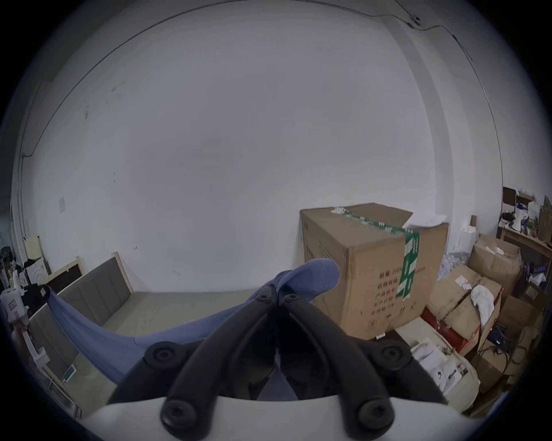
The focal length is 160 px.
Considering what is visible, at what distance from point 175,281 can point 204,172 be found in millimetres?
827

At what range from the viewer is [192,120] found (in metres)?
0.82

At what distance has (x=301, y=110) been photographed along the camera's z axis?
85.5 centimetres

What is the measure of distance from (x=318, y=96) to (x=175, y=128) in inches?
37.18

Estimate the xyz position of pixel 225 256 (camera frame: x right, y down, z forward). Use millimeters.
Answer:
(-332, 232, 1016)

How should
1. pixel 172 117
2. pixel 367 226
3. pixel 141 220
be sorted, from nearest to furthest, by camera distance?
pixel 367 226 < pixel 172 117 < pixel 141 220

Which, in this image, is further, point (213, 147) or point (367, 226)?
point (213, 147)

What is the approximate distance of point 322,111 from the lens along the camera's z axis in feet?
2.83

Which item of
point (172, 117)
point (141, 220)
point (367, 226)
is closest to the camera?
point (367, 226)

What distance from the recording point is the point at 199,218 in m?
0.95

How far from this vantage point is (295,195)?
3.176 feet

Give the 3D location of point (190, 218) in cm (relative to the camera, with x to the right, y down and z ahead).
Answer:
(-54.4, -1.5, 94.6)

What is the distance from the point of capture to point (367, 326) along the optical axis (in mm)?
484

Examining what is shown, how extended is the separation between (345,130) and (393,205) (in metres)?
0.66

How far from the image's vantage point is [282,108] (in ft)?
2.78

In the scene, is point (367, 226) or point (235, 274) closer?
point (367, 226)

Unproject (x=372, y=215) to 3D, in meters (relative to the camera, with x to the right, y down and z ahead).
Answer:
(0.546, -0.026, 0.826)

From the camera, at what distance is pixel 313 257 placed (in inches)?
31.49

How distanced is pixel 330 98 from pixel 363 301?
3.740 feet

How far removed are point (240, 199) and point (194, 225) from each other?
34.5 centimetres

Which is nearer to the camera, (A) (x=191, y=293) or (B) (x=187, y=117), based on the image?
(B) (x=187, y=117)

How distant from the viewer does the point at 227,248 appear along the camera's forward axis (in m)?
1.01

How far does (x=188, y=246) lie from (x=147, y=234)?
0.35 meters
